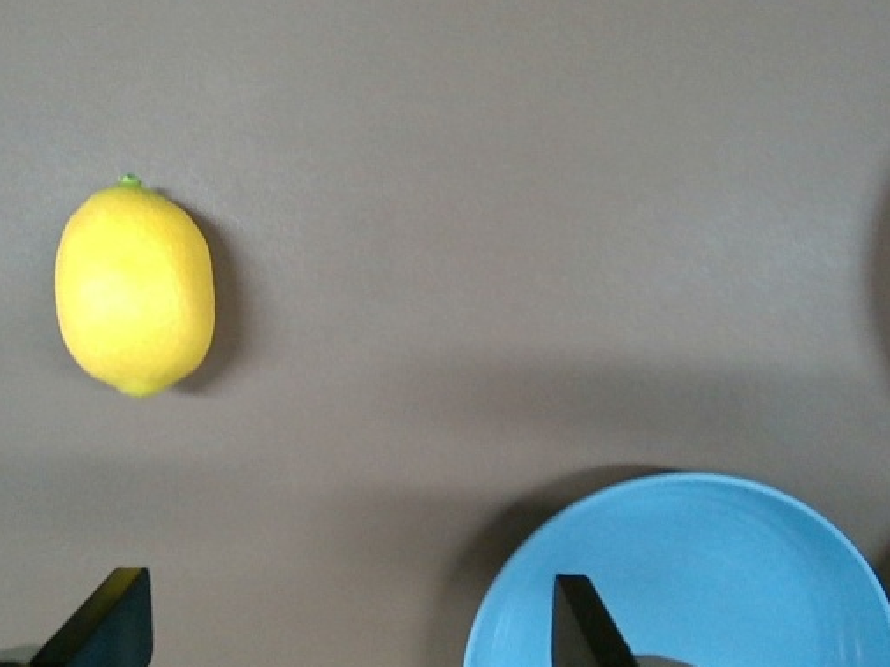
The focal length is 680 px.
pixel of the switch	no switch in view
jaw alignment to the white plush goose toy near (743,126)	not in frame
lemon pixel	(134,287)
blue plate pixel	(706,588)
